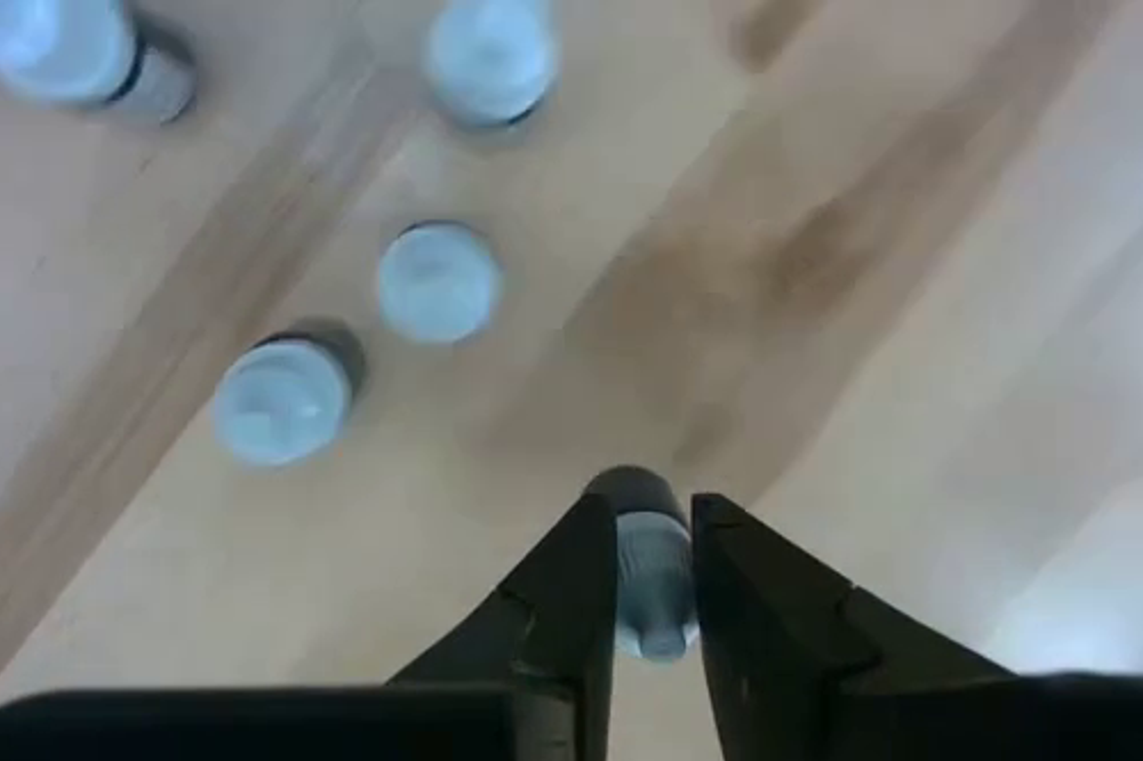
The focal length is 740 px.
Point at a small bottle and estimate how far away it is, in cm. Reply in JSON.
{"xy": [490, 42], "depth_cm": 9.5}
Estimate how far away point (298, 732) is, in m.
0.035
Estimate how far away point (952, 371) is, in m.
0.166
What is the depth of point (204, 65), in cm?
12.8
